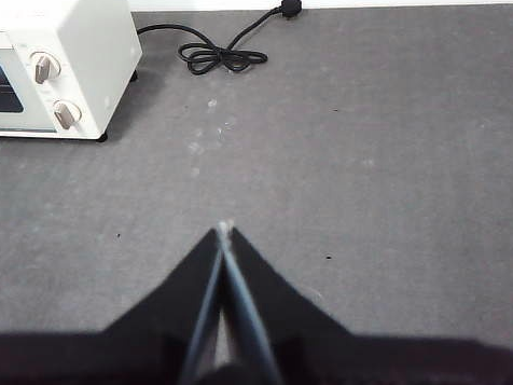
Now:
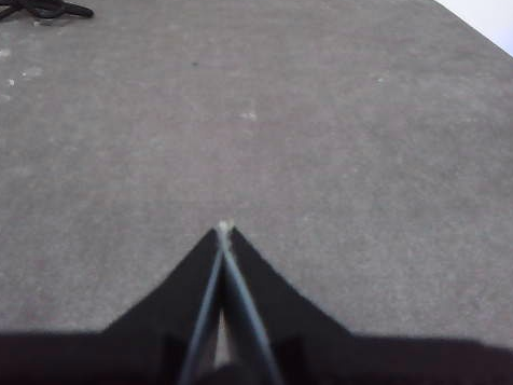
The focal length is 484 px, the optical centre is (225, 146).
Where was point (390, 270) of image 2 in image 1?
[435, 289]
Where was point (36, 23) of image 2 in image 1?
[230, 71]
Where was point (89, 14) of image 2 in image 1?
[265, 59]
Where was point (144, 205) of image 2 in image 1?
[296, 231]
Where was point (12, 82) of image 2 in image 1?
[220, 131]
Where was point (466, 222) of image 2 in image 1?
[500, 262]
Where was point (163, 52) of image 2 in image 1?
[314, 98]
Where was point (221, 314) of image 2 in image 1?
on the gripper
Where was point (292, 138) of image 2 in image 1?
[396, 184]
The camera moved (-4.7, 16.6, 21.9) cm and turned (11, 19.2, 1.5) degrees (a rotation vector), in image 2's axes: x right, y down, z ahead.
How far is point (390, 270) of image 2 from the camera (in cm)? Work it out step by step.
Same point in image 1: (435, 289)
Lens distortion: small
Without the rotation = (435, 289) rotated by (-11, -19.2, -1.5) degrees = (274, 377)
Parallax in x = 274 - 390 = -116 px
Pixels from centre = 274 - 225 = 49 px
Depth = (focal length × move right - pixels from centre × move ahead) / parallax = (484 × (-4.7) - 49 × 21.9) / (-116) = (-2274.8 - 1073.1) / (-116) = -3347.9 / (-116) = 28.9 cm
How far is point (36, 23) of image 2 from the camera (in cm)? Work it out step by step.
Same point in image 1: (230, 71)
Lens distortion: small
Without the rotation = (230, 71) rotated by (-11, -19.2, -1.5) degrees = (62, 166)
Parallax in y = 166 - 23 = 143 px
Pixels from centre = 166 - 146 = 20 px
Depth = (focal length × move down - pixels from centre × move ahead) / parallax = (484 × 16.6 - 20 × 21.9) / 143 = (8034.4 - 438) / 143 = 7596.4 / 143 = 53.1 cm
